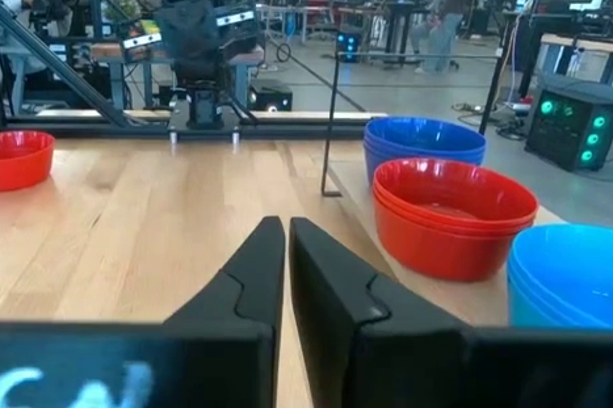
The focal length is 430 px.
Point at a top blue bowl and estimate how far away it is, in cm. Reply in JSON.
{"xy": [431, 135], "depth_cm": 50.9}
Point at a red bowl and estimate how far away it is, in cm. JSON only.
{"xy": [457, 193], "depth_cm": 41.0}
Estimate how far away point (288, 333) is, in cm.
35.7
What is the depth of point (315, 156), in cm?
75.4
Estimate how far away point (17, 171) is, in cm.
60.8
